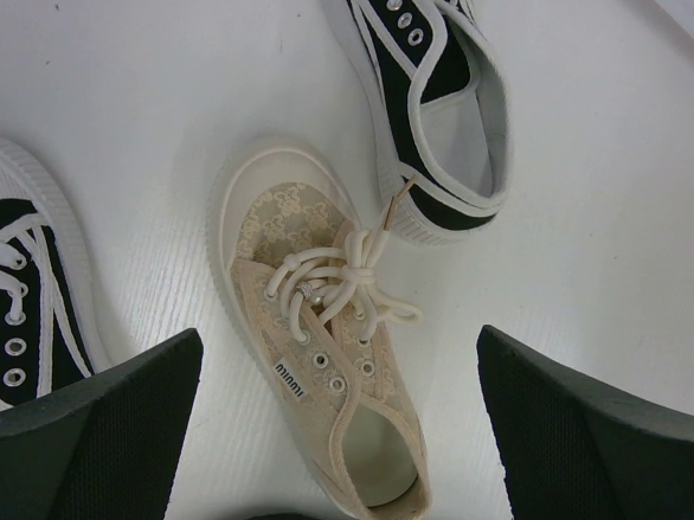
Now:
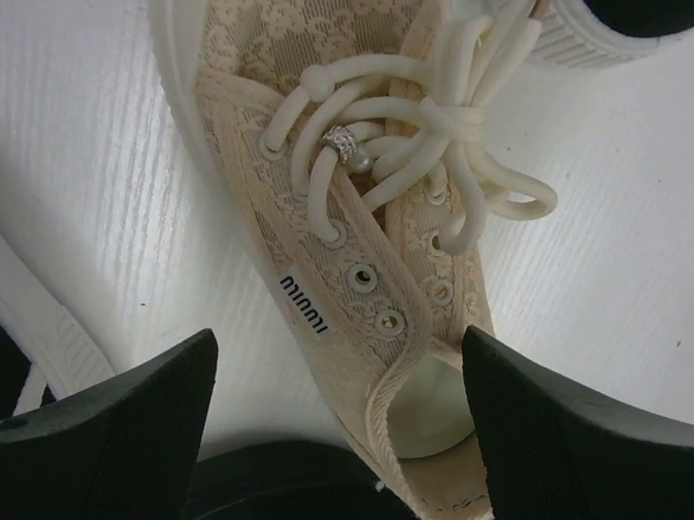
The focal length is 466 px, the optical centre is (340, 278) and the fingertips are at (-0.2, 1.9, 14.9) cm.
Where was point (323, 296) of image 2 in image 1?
[300, 373]
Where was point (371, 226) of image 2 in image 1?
[322, 330]
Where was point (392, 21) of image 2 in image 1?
[329, 232]
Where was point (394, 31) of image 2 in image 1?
[330, 236]
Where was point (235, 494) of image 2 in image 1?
out of view
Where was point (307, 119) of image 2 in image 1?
[287, 279]
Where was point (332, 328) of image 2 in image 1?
[305, 392]
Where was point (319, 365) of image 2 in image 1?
[299, 421]
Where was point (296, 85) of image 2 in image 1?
[281, 264]
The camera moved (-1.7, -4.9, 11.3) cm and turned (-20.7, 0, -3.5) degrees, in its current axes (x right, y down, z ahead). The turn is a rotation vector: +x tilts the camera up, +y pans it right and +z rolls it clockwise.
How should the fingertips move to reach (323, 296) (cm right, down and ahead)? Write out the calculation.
Same point in image 1: (300, 373)
Lens distortion: small
With the camera's turn undone = (300, 373) rotated by (20.7, 0, 3.5) degrees = (300, 200)
Disparity in y = 200 - 296 = -96 px
Pixels from centre = 200 - 278 = -78 px
Depth = (focal length * move down - pixels from centre * move ahead) / disparity = (466 * (-4.9) - (-78) * 11.3) / (-96) = (-2283.4 - (-881.4)) / (-96) = -1402 / (-96) = 14.6 cm
Right of the camera = (x - centre x) * depth / focal length = (323 - 340) * 14.6 / 466 = -0.5 cm
Down from the camera = (y - centre y) * depth / focal length = (296 - 278) * 14.6 / 466 = 0.6 cm
From the fingertips = (right, down, depth) - fingertips = (-0.5, 0.6, 14.6) - (-0.2, 1.9, 14.9) = (-0.3, -1.3, -0.3) cm
Between the fingers? maybe
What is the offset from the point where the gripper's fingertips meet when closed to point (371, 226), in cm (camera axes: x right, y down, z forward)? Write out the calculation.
Same point in image 1: (322, 330)
Lens distortion: small
With the camera's turn undone = (322, 330) rotated by (20.7, 0, 3.5) degrees = (324, 158)
Disparity in y = 158 - 226 = -68 px
Pixels from centre = 158 - 278 = -120 px
Depth = (focal length * move down - pixels from centre * move ahead) / disparity = (466 * (-4.9) - (-120) * 11.3) / (-68) = (-2283.4 - (-1356)) / (-68) = -927.4 / (-68) = 13.6 cm
Right of the camera = (x - centre x) * depth / focal length = (371 - 340) * 13.6 / 466 = 0.9 cm
Down from the camera = (y - centre y) * depth / focal length = (226 - 278) * 13.6 / 466 = -1.5 cm
From the fingertips = (right, down, depth) - fingertips = (0.9, -1.5, 13.6) - (-0.2, 1.9, 14.9) = (1.1, -3.4, -1.3) cm
Between the fingers? no
